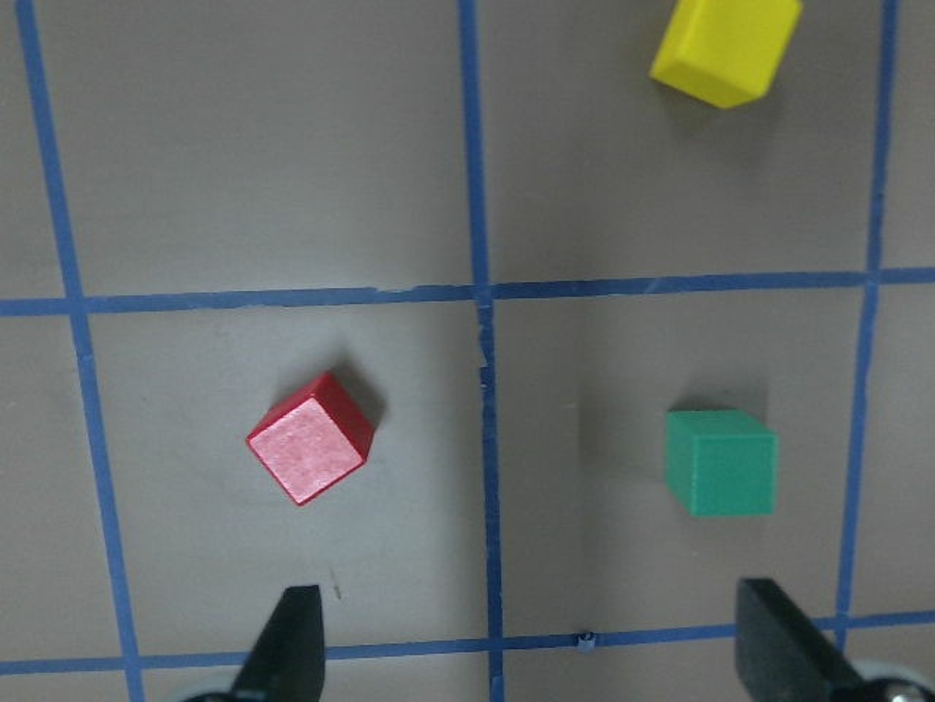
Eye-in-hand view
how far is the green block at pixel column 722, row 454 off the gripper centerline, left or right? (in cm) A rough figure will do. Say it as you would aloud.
Right: thirteen centimetres.

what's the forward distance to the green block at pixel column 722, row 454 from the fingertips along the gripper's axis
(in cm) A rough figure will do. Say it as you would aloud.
Twenty-two centimetres.

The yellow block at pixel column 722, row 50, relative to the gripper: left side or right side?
Right.

